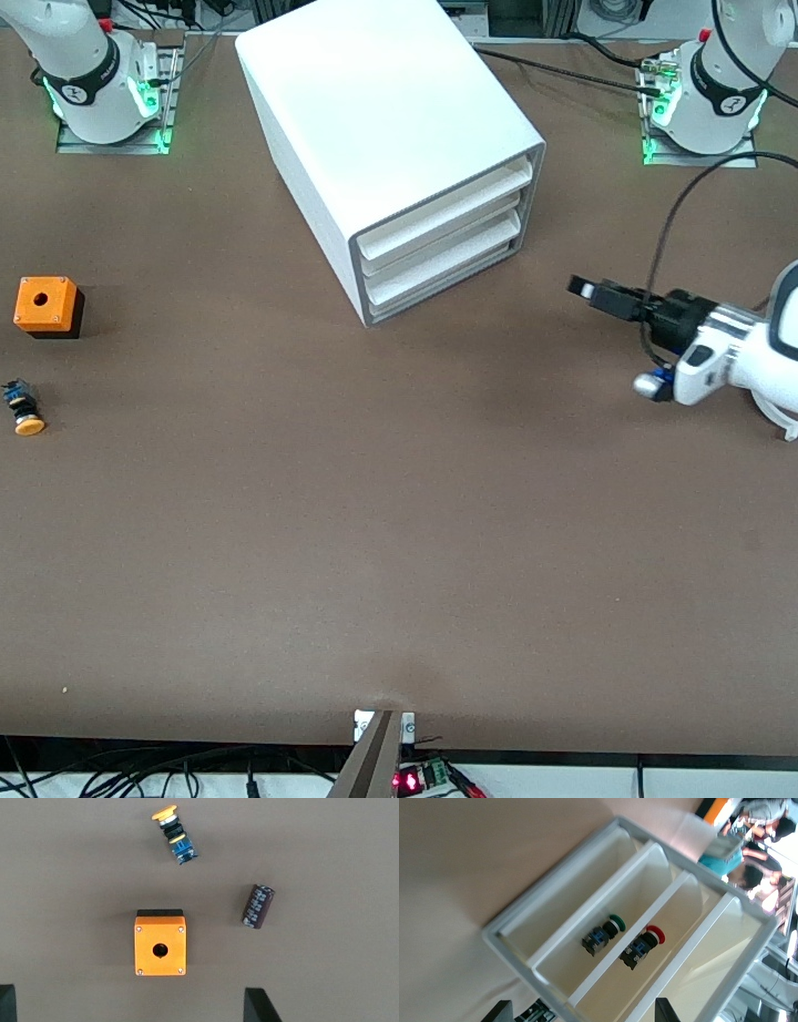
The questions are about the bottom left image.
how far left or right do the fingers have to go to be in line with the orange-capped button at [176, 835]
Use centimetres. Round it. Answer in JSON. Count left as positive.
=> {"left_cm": -4}
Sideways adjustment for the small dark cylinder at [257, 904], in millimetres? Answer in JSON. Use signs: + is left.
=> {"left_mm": -160}
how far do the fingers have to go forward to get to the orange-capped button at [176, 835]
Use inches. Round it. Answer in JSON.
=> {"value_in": 15}
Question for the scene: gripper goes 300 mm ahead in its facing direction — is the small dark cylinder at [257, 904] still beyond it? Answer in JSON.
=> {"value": true}
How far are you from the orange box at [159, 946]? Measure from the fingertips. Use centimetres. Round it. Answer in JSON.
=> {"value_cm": 40}
